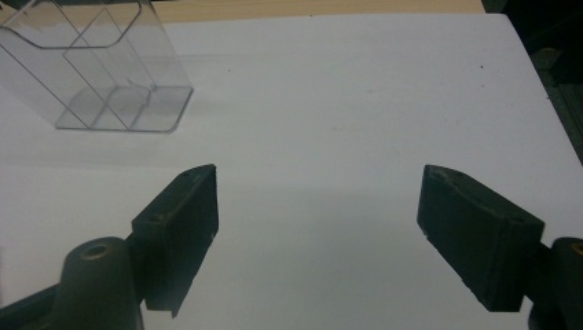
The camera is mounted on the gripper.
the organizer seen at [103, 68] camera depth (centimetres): 21.0
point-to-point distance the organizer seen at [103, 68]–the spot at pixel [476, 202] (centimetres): 23.8
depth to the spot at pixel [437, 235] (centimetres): 8.6
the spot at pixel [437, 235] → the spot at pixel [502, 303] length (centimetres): 2.3
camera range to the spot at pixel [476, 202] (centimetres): 7.3
